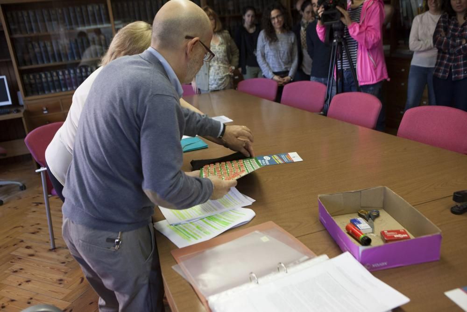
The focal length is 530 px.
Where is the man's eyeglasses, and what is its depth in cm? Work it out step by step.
Position in the image: (208, 50)
Edges: (189, 35), (212, 59)
Apparent size = √((212 − 189)² + (59 − 35)²) = 33 px
Actual size ≈ 11.6 cm
Distance = focal length × actual size / apparent size = 530 × 11.6 / 33 = 186.3 cm
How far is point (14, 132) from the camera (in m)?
5.982
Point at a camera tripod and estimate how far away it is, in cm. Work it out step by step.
Position in the image: (333, 63)
Edges: (326, 114), (341, 22)
Apparent size = √((341 − 326)² + (114 − 22)²) = 93 px
Actual size ≈ 73.6 cm
Distance = focal length × actual size / apparent size = 530 × 73.6 / 93 = 419.4 cm
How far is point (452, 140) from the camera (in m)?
2.536
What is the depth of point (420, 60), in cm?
461.4
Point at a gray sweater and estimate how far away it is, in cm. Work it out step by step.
Position in the image: (132, 148)
Edges: (113, 230), (153, 54)
Apparent size = √((153 − 113)² + (230 − 54)²) = 180 px
Actual size ≈ 57.3 cm
Distance = focal length × actual size / apparent size = 530 × 57.3 / 180 = 168.7 cm
